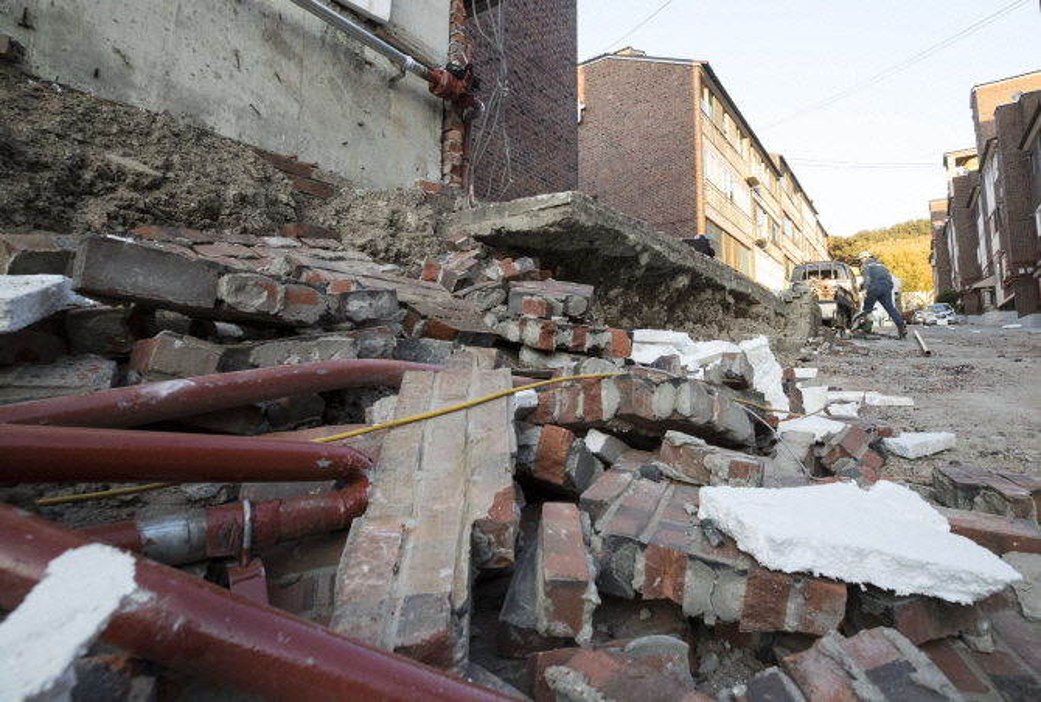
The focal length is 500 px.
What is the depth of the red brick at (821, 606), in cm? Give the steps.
Edge pixels: (819, 578), (819, 635)
Actual size ~ 14.6 cm
Size in the image = 635 - 578 = 57 px
Depth = focal length * actual size / size in the image = 500 * 14.6 / 57 = 128.1 cm
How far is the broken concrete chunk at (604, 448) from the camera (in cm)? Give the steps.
Edge pixels: (587, 432), (620, 456)
Actual size ~ 17.5 cm
Size in the image = sqrt((620 - 587)**2 + (456 - 432)**2) = 41 px
Depth = focal length * actual size / size in the image = 500 * 17.5 / 41 = 213.4 cm
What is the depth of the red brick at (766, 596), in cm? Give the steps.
Edge pixels: (766, 569), (756, 632)
Actual size ~ 16.6 cm
Size in the image = sqrt((766 - 756)**2 + (632 - 569)**2) = 64 px
Depth = focal length * actual size / size in the image = 500 * 16.6 / 64 = 129.7 cm
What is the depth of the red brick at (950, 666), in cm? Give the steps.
Edge pixels: (930, 641), (978, 693)
Actual size ~ 17.6 cm
Size in the image = sqrt((978 - 930)**2 + (693 - 641)**2) = 71 px
Depth = focal length * actual size / size in the image = 500 * 17.6 / 71 = 123.9 cm
